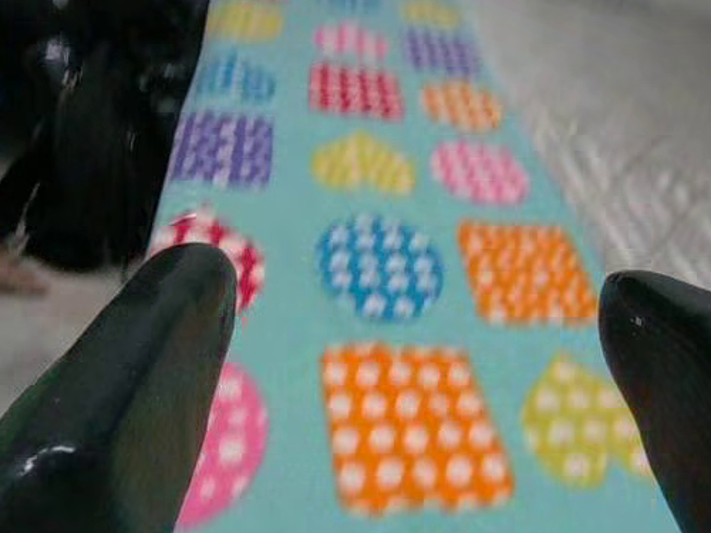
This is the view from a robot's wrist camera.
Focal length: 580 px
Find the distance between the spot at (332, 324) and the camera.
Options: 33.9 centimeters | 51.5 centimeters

51.5 centimeters

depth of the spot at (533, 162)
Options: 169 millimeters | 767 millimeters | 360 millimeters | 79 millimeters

767 millimeters

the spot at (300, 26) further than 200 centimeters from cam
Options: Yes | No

No

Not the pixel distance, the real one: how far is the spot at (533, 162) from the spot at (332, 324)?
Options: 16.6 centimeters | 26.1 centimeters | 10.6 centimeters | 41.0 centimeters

41.0 centimeters

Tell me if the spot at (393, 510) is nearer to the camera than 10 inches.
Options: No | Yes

No

